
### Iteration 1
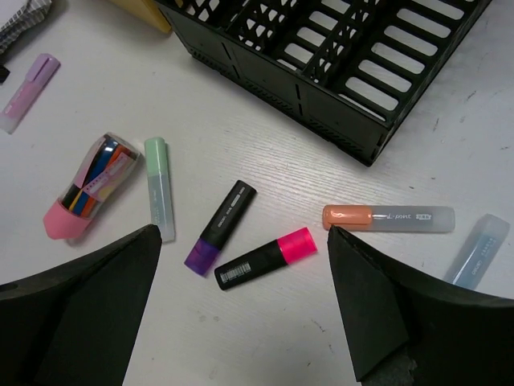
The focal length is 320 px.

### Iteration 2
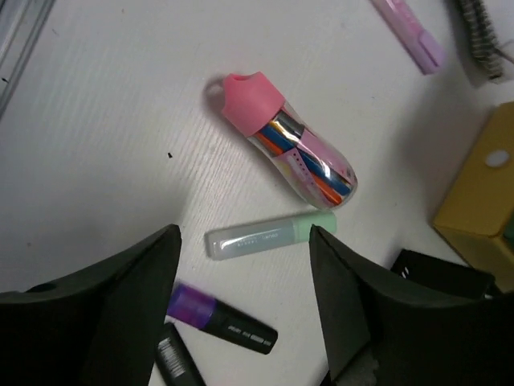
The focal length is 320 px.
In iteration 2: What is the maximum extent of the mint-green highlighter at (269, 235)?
12 centimeters.
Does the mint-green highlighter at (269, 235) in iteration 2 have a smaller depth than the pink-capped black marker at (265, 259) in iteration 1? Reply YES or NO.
YES.
